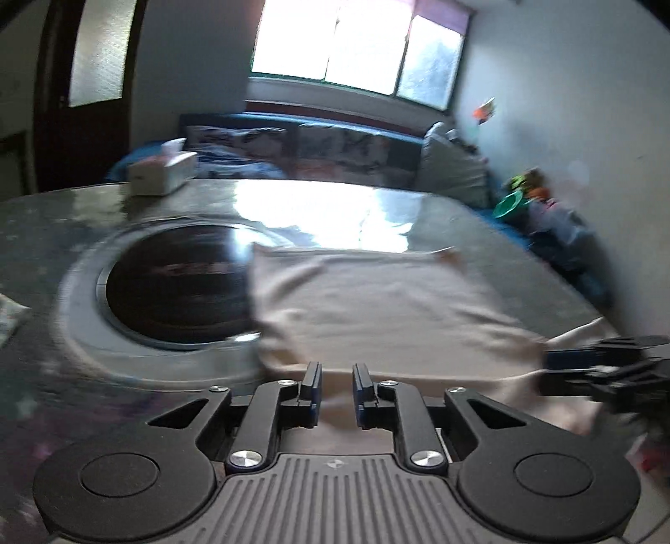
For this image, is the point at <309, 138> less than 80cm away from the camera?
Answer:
no
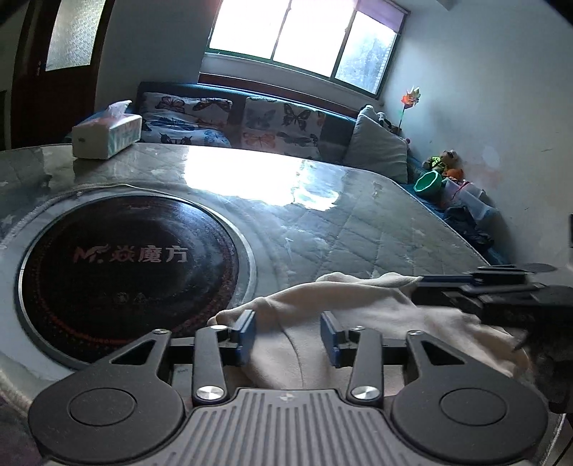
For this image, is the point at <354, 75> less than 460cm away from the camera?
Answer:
yes
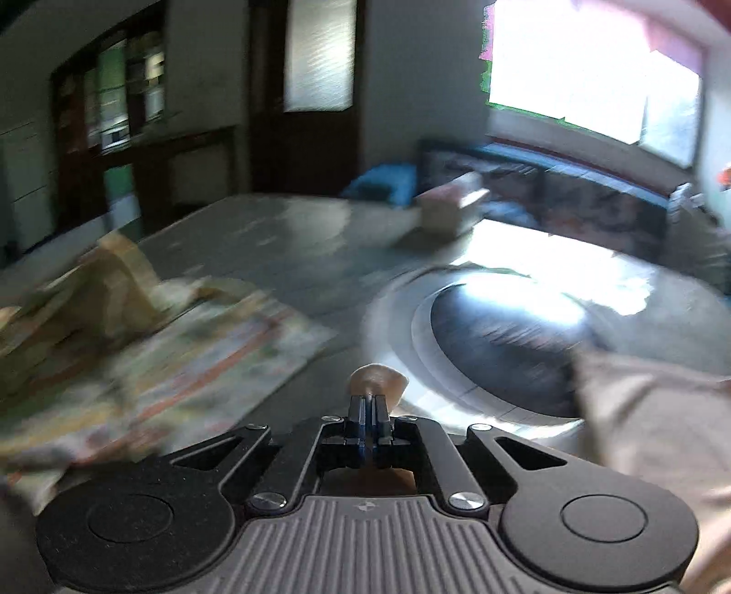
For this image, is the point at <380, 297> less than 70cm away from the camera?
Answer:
yes
